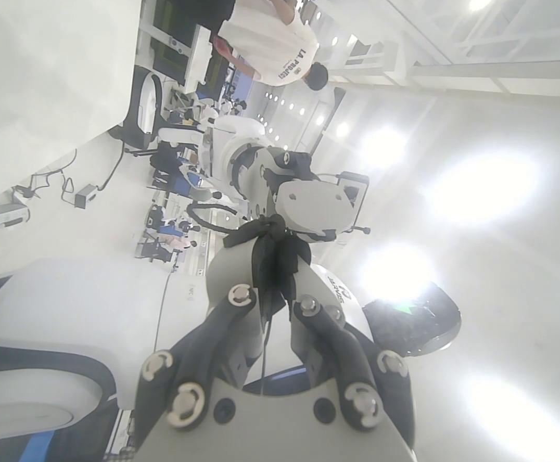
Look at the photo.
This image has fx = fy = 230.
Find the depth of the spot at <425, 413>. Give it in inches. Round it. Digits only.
89

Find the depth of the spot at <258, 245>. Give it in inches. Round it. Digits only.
5

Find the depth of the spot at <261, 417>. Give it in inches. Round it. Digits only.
2

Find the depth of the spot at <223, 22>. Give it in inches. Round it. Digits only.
47

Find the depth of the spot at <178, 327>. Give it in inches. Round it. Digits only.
11

